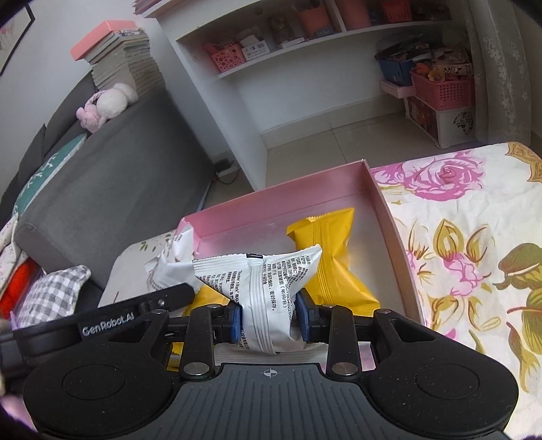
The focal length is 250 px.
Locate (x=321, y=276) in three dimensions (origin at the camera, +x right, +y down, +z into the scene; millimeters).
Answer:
(39, 32, 191)

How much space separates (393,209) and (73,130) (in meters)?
1.066

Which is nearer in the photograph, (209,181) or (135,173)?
(135,173)

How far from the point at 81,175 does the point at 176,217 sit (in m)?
0.376

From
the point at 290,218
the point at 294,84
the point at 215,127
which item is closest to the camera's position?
the point at 290,218

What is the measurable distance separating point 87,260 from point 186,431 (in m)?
0.577

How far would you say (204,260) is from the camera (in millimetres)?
141

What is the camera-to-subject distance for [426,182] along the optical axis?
262mm

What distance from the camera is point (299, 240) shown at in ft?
0.740

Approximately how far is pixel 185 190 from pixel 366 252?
795mm

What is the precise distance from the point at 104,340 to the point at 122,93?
859 millimetres

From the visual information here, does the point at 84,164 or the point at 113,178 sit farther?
the point at 113,178

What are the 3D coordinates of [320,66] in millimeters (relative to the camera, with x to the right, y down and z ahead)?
(210, -714, 890)

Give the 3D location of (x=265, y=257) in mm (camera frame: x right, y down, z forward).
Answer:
(-3, 12, 136)

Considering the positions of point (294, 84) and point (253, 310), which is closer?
point (253, 310)

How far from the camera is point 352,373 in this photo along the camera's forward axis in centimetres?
5.5

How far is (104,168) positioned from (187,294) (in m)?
0.556

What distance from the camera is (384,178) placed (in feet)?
0.968

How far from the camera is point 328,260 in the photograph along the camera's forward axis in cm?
19.3

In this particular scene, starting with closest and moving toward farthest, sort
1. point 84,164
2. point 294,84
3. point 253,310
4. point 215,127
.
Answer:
1. point 253,310
2. point 84,164
3. point 294,84
4. point 215,127

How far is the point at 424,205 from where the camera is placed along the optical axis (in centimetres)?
24.3

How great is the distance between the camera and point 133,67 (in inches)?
26.05

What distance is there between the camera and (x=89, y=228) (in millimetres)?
476
